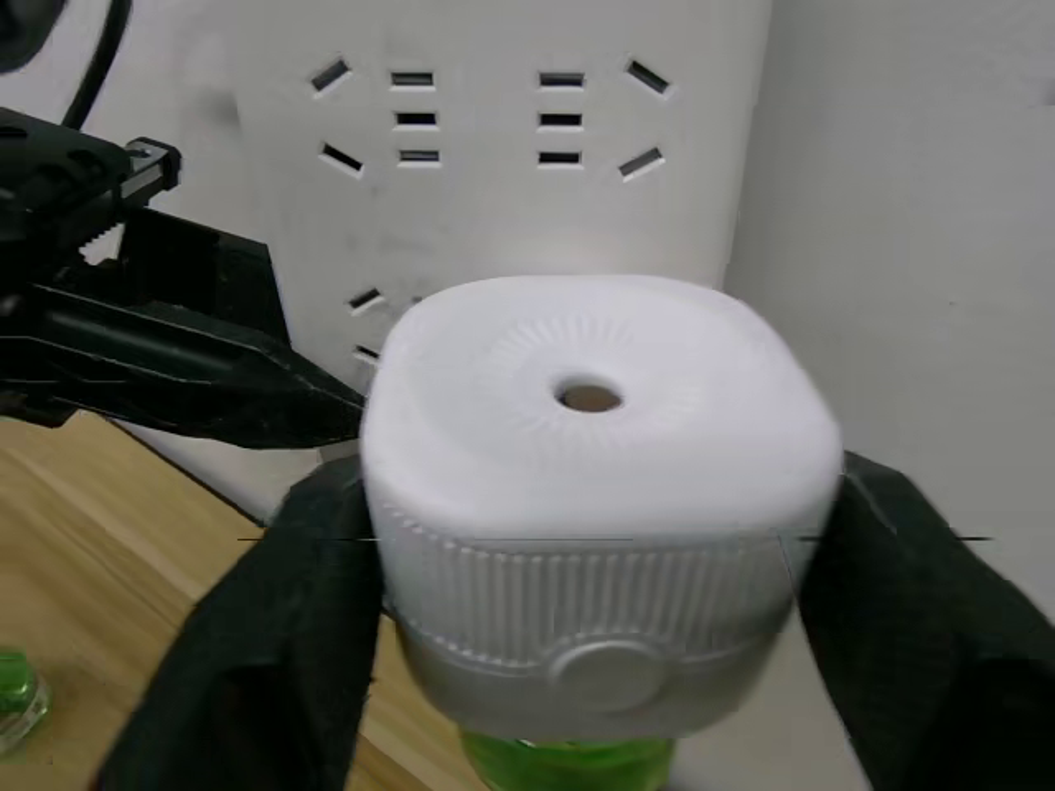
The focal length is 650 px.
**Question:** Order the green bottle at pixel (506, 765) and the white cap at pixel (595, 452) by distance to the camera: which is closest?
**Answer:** The white cap.

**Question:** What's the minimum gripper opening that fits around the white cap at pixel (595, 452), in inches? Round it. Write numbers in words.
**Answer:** Two inches.

